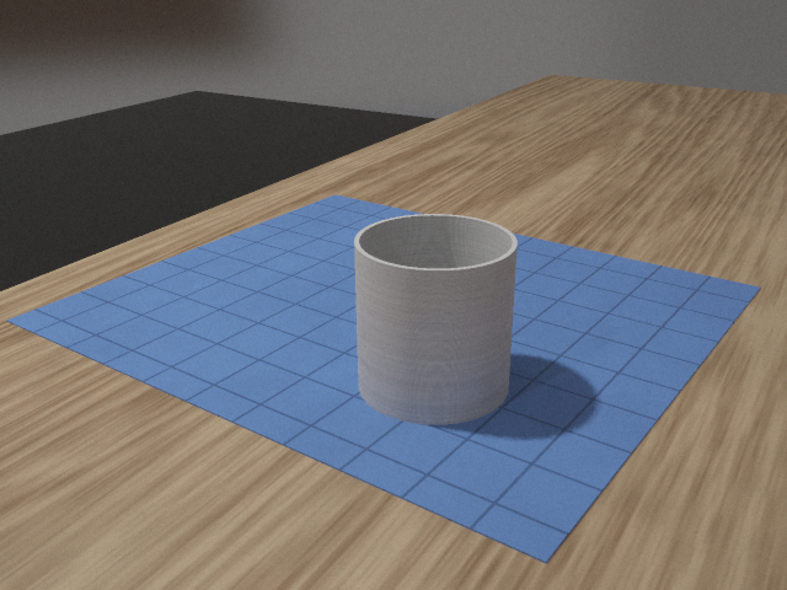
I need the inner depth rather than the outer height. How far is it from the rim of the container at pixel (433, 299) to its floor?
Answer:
7 centimetres
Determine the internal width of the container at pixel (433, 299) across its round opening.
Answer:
7 centimetres
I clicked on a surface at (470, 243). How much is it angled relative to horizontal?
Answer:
90°
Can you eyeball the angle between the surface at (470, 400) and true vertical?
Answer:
0°
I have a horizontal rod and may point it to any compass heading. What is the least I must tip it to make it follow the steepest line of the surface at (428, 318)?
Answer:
90°
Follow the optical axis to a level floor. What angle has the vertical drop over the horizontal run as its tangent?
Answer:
24°
